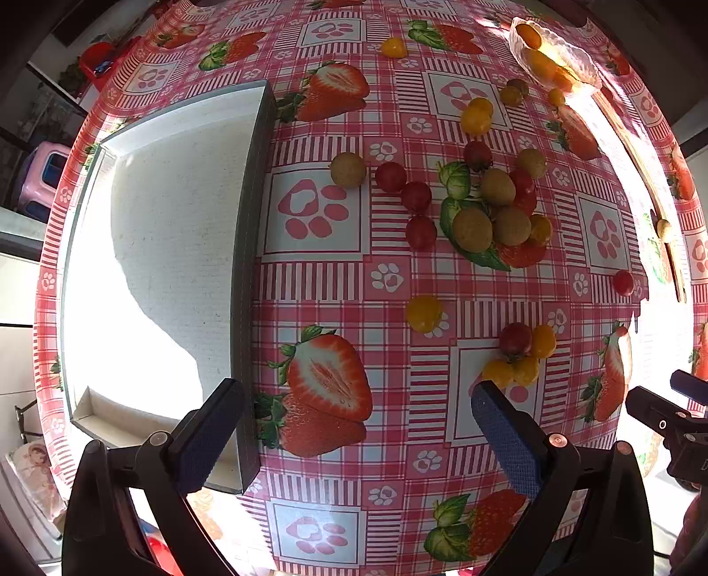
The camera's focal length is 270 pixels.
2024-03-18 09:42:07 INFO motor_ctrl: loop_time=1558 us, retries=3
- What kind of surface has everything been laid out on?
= A table with a patterned cloth
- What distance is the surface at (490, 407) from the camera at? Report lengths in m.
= 0.09
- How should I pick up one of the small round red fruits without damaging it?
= Grip it lightly from both sides so the soft skin doesn't get squashed.
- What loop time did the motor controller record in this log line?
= The motor controller recorded a loop time of 1558 us.
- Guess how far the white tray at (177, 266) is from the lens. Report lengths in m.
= 0.17
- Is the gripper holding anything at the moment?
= No, nothing
